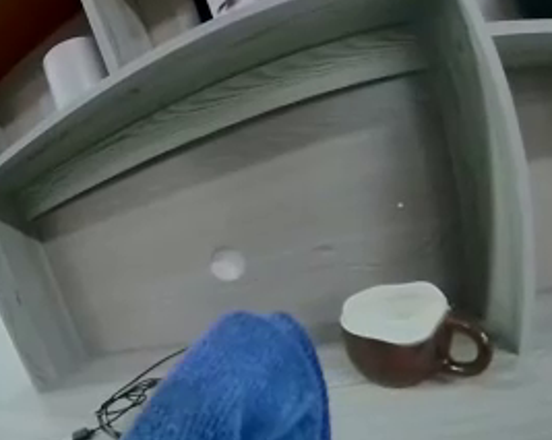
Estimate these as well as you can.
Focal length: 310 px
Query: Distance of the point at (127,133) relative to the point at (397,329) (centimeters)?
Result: 38.8
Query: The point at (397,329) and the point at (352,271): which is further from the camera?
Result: point at (352,271)
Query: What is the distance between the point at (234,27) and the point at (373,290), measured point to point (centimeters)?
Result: 27.5
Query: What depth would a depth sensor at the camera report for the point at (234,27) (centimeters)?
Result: 27.5
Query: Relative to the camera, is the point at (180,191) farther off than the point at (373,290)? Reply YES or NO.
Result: YES.
